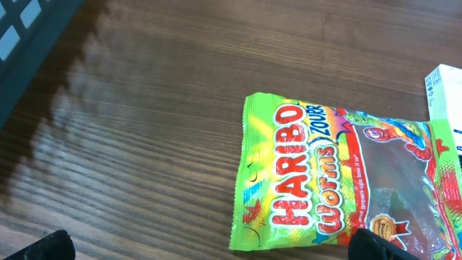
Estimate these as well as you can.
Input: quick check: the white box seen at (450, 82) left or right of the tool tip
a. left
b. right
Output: b
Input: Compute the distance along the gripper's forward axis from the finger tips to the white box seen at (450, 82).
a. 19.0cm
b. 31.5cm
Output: a
